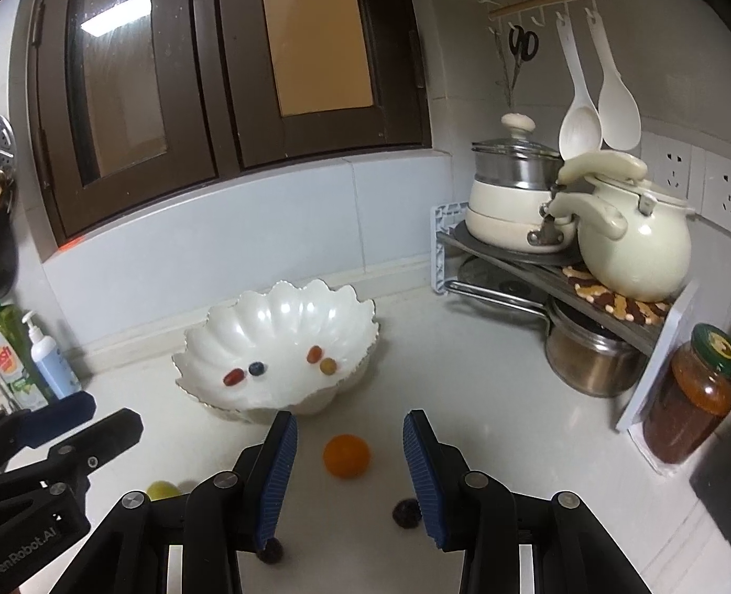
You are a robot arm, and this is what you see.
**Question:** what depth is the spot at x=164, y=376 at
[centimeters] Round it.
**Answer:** 45 cm.

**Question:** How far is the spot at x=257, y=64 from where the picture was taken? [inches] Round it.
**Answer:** 17 in.

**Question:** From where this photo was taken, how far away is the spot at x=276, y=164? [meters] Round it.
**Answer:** 0.52 m.

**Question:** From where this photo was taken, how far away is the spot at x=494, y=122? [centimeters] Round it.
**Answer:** 52 cm.

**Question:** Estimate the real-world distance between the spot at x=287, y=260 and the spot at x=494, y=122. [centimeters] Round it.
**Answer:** 47 cm.

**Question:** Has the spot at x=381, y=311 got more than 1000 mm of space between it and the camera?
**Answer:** Nope.

